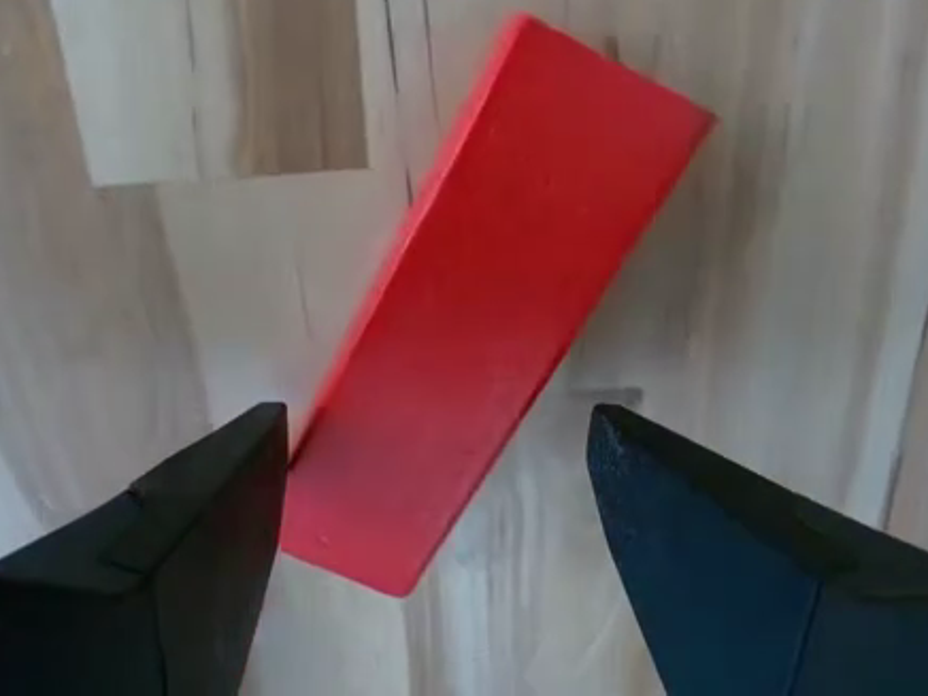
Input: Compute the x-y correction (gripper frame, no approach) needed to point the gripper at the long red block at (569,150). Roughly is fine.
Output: Correction is 13mm to the right and 46mm up.
